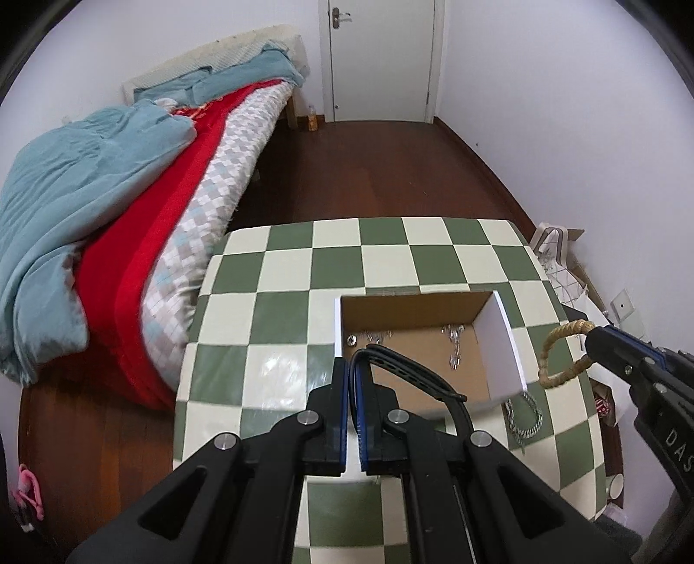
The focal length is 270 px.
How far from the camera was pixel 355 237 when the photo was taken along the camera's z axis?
16.57 inches

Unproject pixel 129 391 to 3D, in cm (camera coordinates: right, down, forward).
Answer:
(-47.6, 21.2, 40.2)

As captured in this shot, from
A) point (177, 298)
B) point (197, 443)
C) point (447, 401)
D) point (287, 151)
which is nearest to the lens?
point (447, 401)

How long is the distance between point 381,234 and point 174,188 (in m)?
0.470

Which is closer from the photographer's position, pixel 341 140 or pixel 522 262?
pixel 522 262

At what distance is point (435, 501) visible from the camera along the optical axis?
45 mm

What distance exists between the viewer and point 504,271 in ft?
1.243

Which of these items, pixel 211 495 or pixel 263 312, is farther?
pixel 263 312

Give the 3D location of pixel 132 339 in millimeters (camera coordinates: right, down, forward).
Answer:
(-331, 69, 304)

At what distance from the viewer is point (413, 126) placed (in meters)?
1.880

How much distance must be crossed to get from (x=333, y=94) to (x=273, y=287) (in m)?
2.082

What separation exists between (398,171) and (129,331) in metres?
1.458

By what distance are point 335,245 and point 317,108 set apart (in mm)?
2022

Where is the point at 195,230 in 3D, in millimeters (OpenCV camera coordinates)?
(-294, -122, 440)

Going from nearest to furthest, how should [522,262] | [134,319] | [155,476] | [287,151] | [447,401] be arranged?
[447,401] → [134,319] → [522,262] → [155,476] → [287,151]

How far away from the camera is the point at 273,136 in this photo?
1.776m

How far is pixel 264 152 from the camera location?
1583 mm

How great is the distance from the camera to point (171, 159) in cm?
53.4

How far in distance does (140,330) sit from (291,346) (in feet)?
0.805

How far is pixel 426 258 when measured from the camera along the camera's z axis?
39.3 cm

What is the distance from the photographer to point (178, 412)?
0.257 meters

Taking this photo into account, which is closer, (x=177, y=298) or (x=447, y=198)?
(x=177, y=298)
